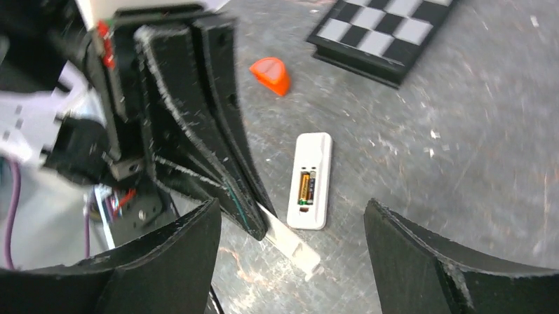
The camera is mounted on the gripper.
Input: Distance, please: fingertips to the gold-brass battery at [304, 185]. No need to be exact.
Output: ~24 cm
